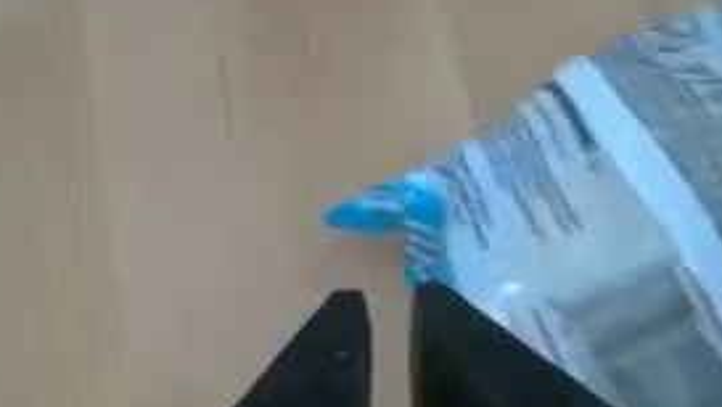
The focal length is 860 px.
depth to pixel (538,125): 16.9 cm.
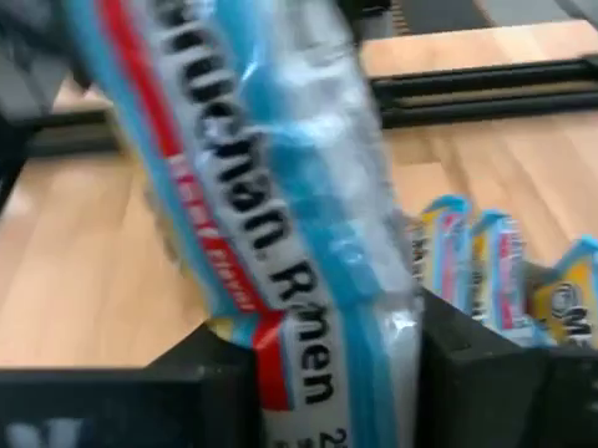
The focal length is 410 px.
depth to pixel (365,203): 6.7 cm.
